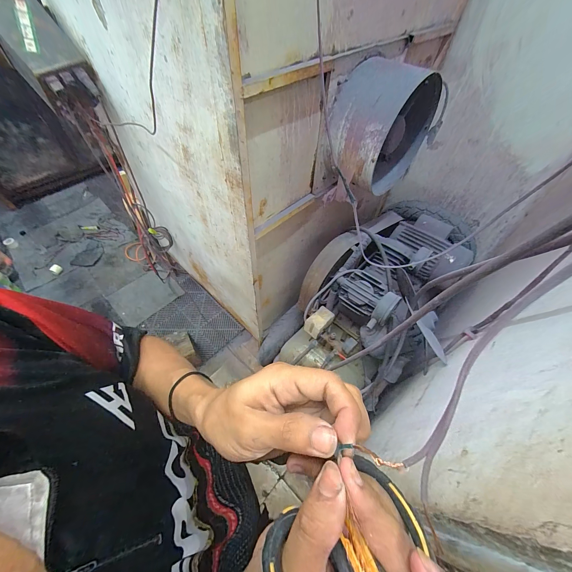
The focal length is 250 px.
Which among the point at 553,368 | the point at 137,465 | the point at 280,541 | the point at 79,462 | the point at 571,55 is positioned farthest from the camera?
the point at 571,55

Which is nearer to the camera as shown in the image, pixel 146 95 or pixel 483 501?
pixel 483 501

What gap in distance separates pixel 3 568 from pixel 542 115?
1474mm

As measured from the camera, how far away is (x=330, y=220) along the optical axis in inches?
39.39

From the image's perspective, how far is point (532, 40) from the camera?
79.6cm

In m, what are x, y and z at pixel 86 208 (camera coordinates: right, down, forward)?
(-1.753, -0.680, 2.244)

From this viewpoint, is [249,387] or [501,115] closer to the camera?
[249,387]

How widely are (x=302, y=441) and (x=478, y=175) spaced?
4.425 feet

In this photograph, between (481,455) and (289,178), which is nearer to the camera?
(481,455)

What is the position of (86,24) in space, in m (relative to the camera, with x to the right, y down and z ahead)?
(-0.539, -0.705, 0.688)

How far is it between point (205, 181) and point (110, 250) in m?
1.722

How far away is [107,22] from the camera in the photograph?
0.586 meters

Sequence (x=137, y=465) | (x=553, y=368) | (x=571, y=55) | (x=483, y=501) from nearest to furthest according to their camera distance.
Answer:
(x=137, y=465) → (x=483, y=501) → (x=553, y=368) → (x=571, y=55)

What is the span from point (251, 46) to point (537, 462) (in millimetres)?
648

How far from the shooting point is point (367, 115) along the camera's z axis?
60.5cm

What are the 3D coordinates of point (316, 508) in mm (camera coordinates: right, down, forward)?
(16, 119, 136)

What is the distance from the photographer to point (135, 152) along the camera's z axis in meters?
0.915

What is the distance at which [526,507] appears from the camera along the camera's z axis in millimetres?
208

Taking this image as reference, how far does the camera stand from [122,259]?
1918 millimetres

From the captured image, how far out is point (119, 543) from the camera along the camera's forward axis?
159 mm

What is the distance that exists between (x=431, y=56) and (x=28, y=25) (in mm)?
1204

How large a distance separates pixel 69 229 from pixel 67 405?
246.6 centimetres

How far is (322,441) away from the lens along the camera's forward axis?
15.3 centimetres
